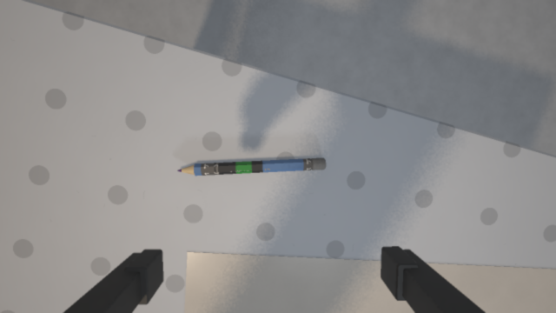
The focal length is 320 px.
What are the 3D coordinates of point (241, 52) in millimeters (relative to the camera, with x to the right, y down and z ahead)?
(-121, -340, 1038)

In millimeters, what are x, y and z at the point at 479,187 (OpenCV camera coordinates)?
(159, 24, 251)

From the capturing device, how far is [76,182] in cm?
23.1

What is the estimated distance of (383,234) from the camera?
9.84 inches

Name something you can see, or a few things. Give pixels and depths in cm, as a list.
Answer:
- pencil [255,166]: 23.0 cm

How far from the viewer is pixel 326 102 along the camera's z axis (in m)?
0.237

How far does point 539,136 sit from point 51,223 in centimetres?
142.1

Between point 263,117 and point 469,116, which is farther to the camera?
point 469,116

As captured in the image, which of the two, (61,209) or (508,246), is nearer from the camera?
(61,209)

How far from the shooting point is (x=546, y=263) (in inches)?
10.28

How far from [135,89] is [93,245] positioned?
0.120 m

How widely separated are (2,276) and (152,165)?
0.456ft

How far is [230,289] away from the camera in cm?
24.6

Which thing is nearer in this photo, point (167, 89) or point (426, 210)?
point (167, 89)

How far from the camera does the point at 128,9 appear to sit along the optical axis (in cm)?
100.3

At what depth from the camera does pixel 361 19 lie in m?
1.051

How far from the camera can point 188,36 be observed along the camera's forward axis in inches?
40.24

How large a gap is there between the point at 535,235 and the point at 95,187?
347mm
